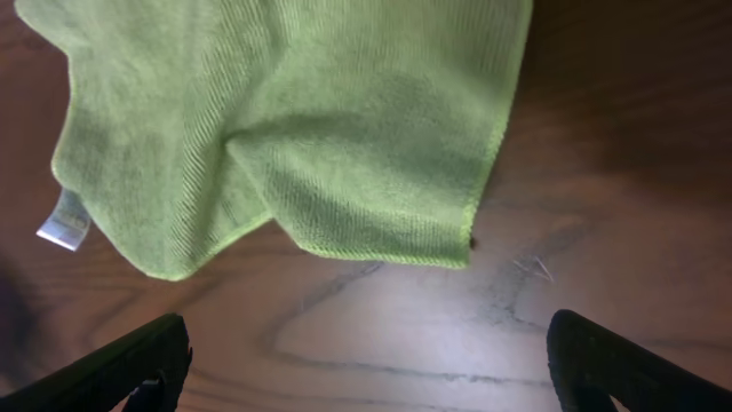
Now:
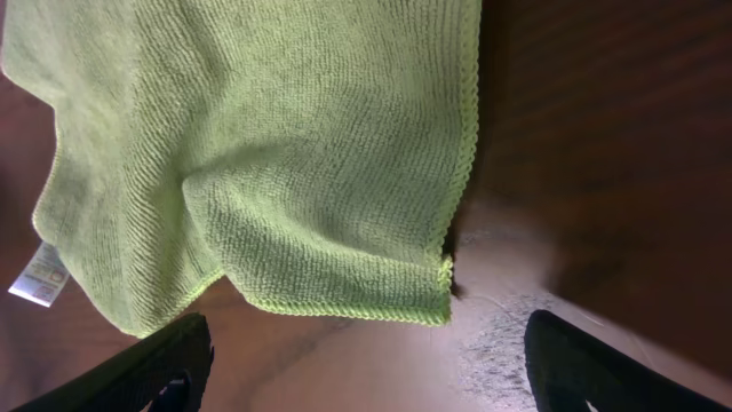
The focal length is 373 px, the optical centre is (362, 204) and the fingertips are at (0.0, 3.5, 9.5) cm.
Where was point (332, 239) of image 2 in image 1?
[384, 199]
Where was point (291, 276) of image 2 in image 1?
[339, 228]
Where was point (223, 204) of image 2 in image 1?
[280, 164]
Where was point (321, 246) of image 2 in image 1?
[366, 205]
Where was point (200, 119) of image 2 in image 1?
[253, 87]
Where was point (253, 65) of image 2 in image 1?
[310, 44]
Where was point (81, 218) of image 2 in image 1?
[105, 168]
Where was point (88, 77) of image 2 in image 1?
[130, 33]
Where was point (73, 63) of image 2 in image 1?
[114, 18]
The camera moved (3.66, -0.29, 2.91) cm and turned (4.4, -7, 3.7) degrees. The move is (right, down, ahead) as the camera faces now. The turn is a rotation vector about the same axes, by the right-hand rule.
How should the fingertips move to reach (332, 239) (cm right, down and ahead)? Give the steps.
Same point in image 1: (384, 199)
Lens distortion: small
With the camera's turn undone = (384, 199) rotated by (-4.4, 7, -3.7) degrees = (431, 225)
Shift in x = 431 − 332 = 99 px
Pixels from centre = 431 − 362 = 69 px
Depth = (focal length × move right − pixels from centre × move ahead) / shift = (373 × 3.66 − 69 × 2.91) / 99 = (1365.18 − 200.79) / 99 = 1164.39 / 99 = 11.8 cm
Right of the camera = (x − centre x) × depth / focal length = (332 − 362) × 11.8 / 373 = -0.9 cm
Down from the camera = (y − centre y) × depth / focal length = (239 − 204) × 11.8 / 373 = 1.1 cm
Offset = (right, down, depth) − fingertips = (-0.9, 1.1, 11.8) − (0.0, 3.5, 9.5) = (-0.9, -2.4, 2.3) cm
If I closed now, would that point be between the fingertips? no
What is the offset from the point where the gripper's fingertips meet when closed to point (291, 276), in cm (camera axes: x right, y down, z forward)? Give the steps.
Same point in image 1: (339, 228)
Lens distortion: small
With the camera's turn undone = (339, 228) rotated by (-4.4, 7, -3.7) degrees = (387, 257)
Shift in x = 387 − 291 = 96 px
Pixels from centre = 387 − 362 = 25 px
Depth = (focal length × move right − pixels from centre × move ahead) / shift = (373 × 3.66 − 25 × 2.91) / 96 = (1365.18 − 72.75) / 96 = 1292.43 / 96 = 13.5 cm
Right of the camera = (x − centre x) × depth / focal length = (291 − 362) × 13.5 / 373 = -2.6 cm
Down from the camera = (y − centre y) × depth / focal length = (276 − 204) × 13.5 / 373 = 2.6 cm
Offset = (right, down, depth) − fingertips = (-2.6, 2.6, 13.5) − (0.0, 3.5, 9.5) = (-2.6, -0.9, 4.0) cm
If I closed now, would that point be between the fingertips? no
